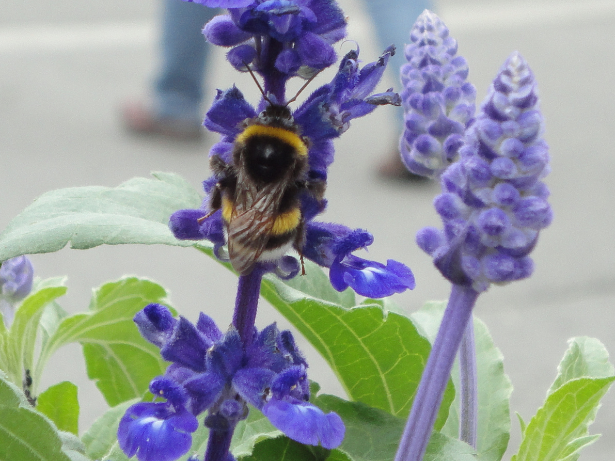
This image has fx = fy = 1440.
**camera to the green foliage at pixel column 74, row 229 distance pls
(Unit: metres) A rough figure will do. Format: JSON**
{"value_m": 0.17}

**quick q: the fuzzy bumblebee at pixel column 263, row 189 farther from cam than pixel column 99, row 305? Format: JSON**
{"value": false}

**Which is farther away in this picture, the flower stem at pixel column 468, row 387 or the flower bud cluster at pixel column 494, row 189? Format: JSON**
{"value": "flower stem"}

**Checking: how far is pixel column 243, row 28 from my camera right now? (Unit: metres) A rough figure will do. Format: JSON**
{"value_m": 0.16}

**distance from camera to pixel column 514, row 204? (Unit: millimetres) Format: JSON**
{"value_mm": 149}

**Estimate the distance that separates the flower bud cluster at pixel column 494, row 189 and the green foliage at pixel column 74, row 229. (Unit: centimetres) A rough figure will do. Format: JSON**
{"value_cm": 5}

